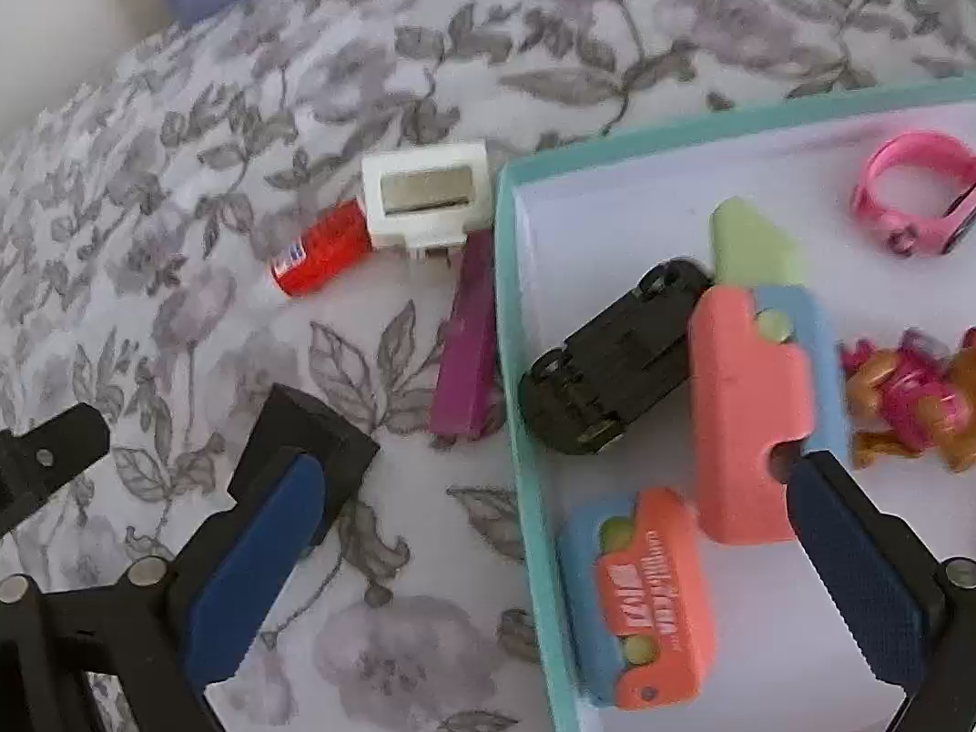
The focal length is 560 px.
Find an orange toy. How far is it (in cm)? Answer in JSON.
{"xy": [641, 594], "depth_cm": 14.4}
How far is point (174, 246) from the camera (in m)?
0.28
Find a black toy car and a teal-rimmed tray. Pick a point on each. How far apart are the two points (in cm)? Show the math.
Black toy car: at (614, 358), depth ~ 17.4 cm
Teal-rimmed tray: at (518, 340), depth ~ 18.8 cm
Offset across the image ~ 3.1 cm
Depth offset = 18.8 - 17.4 = 1.4 cm
Straight-line distance = sqrt(offset across the image**2 + depth offset**2) = sqrt(3.1**2 + 1.4**2) = 3.4 cm
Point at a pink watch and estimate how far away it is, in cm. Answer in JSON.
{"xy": [923, 203], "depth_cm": 19.1}
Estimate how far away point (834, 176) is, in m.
0.20
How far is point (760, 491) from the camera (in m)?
0.13
